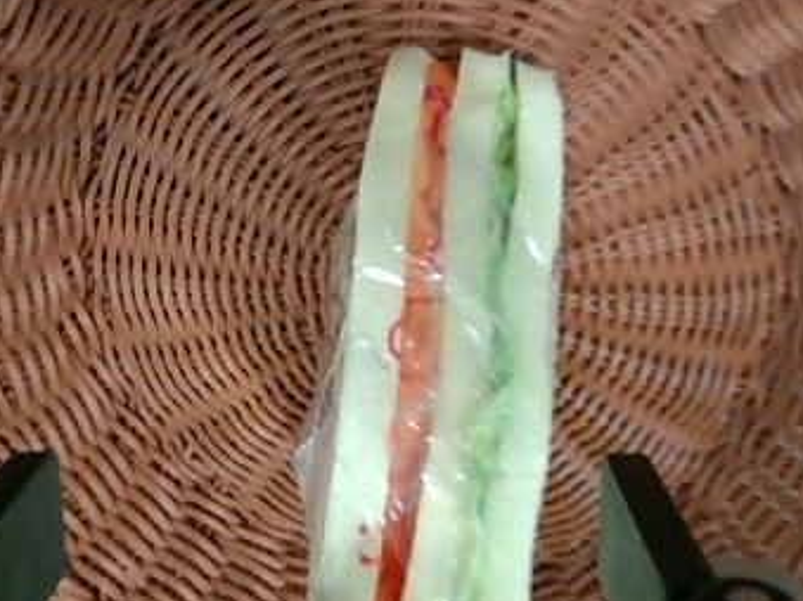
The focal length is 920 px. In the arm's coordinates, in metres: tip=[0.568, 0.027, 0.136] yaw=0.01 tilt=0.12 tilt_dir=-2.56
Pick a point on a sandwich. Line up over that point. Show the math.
Sandwich: pixel (437, 386)
Going straight down, the gripper lands at: (369, 367)
Offset right in the image ≈ 0.015 m
Offset up in the image ≈ -0.005 m
Image right, in the arm's axes = (cos(yaw), sin(yaw)) = (cos(0.01), sin(0.01)) = (1.000, 0.010)
Image up, in the arm's axes = (-sin(yaw), cos(yaw)) = (-0.010, 1.000)
Move = offset right * image right + offset up * image up = 0.015 * (1.000, 0.010) + (-0.005) * (-0.010, 1.000) = (0.015, -0.005) m
Goal = tip + move = (0.568, 0.027) + (0.015, -0.005) = (0.583, 0.022) m
Distance to move = sqrt(0.015^2 + (-0.005)^2) = 0.016 m
Lined up before the move (within 0.02 m)? 0.016 < 0.02, so yes
